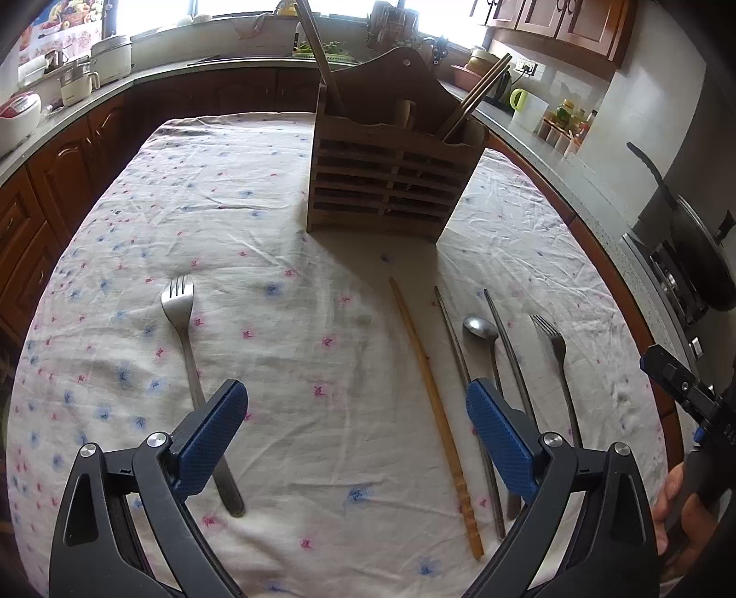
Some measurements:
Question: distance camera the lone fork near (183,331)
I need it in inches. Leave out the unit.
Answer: 7.0

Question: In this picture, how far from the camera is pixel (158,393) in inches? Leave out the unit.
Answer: 5.9

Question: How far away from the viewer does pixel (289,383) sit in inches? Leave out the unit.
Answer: 7.0

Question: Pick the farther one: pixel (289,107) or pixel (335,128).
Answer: pixel (289,107)

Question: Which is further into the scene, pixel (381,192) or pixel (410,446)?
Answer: pixel (381,192)

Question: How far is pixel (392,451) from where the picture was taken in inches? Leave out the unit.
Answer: 6.4

